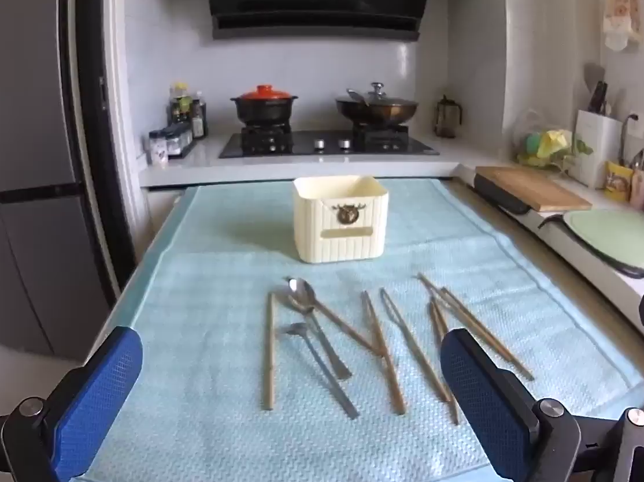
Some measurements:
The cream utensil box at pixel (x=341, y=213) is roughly 0.167m across.
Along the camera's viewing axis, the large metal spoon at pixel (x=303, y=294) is 0.538m out.
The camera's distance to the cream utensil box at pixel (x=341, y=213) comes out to 0.609m.
